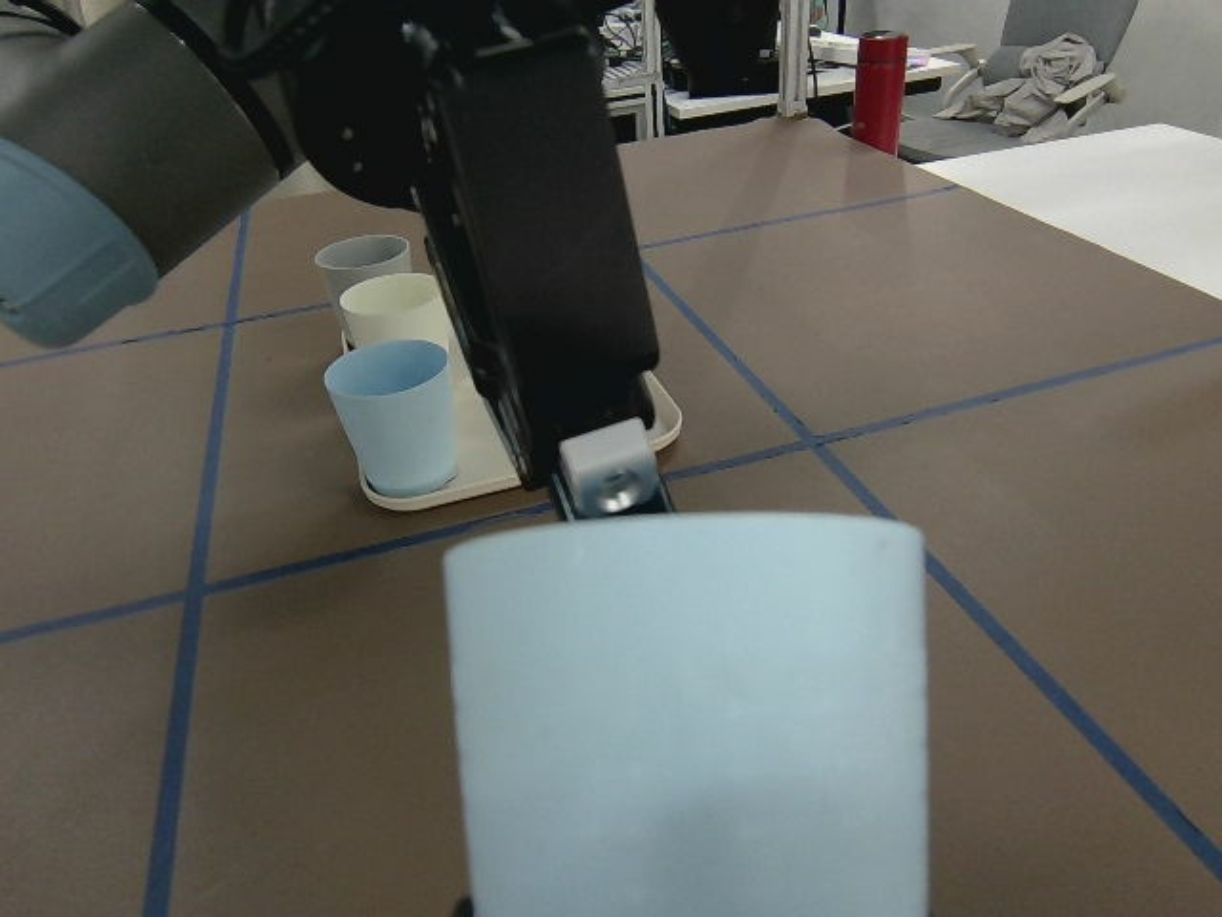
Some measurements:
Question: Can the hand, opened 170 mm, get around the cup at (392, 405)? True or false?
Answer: True

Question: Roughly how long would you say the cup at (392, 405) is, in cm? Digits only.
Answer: 10

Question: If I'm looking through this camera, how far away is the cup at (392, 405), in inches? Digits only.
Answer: 21

